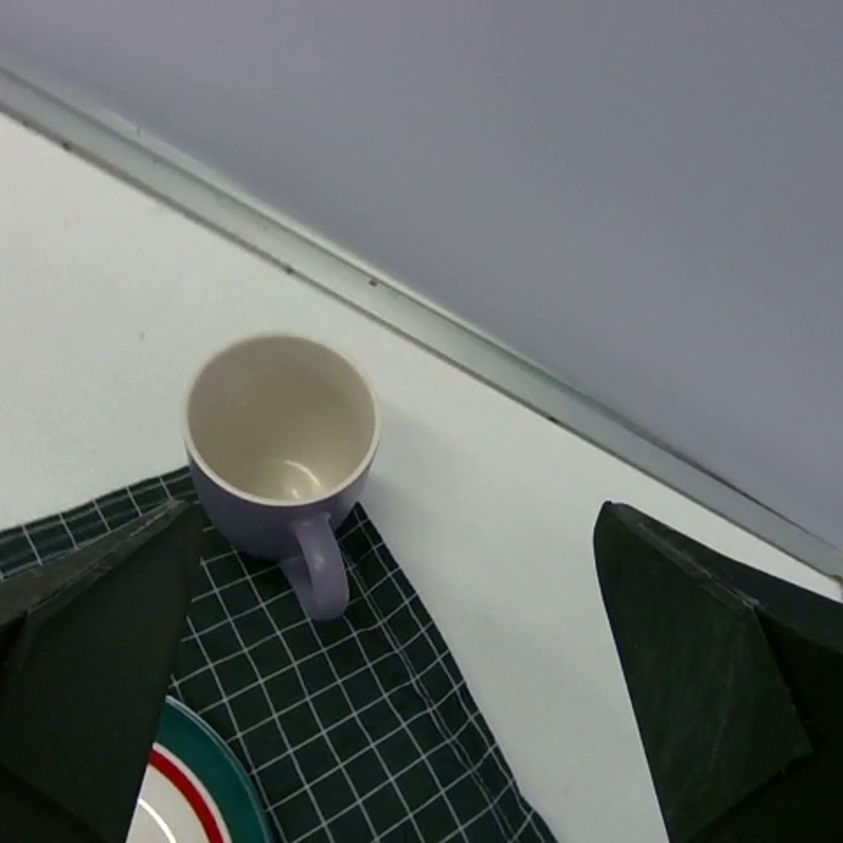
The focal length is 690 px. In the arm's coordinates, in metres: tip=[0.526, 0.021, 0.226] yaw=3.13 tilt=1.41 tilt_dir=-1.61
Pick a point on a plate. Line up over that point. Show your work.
Plate: at (197, 798)
Where the gripper would land: (306, 690)
Offset right in the picture: about -0.043 m
Offset up in the picture: about -0.046 m
Picture right, in the arm's axes = (cos(yaw), sin(yaw)) = (cos(3.13), sin(3.13)) = (-1.000, 0.012)
Picture up, in the arm's axes = (-sin(yaw), cos(yaw)) = (-0.012, -1.000)
Move = offset right * picture right + offset up * picture up = -0.043 * (-1.000, 0.012) + (-0.046) * (-0.012, -1.000) = (0.044, 0.045) m
New position = tip + move = (0.526, 0.021) + (0.044, 0.045) = (0.570, 0.066) m
Length of the move = sqrt(0.044^2 + 0.045^2) = 0.063 m
Lined up already (within 0.02 m)? 0.063 >= 0.02, so no
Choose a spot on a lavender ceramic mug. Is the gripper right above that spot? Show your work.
Lavender ceramic mug: at (283, 420)
Where the gripper would land: (306, 690)
Offset right in the picture: about -0.024 m
Offset up in the picture: about 0.113 m
Picture right, in the arm's axes = (cos(yaw), sin(yaw)) = (cos(3.13), sin(3.13)) = (-1.000, 0.012)
Picture up, in the arm's axes = (-sin(yaw), cos(yaw)) = (-0.012, -1.000)
Move = offset right * picture right + offset up * picture up = -0.024 * (-1.000, 0.012) + 0.113 * (-0.012, -1.000) = (0.023, -0.113) m
New position = tip + move = (0.526, 0.021) + (0.023, -0.113) = (0.549, -0.092) m
Length of the move = sqrt(0.023^2 + (-0.113)^2) = 0.115 m
Lined up (within 0.02 m)? 0.115 >= 0.02, so no
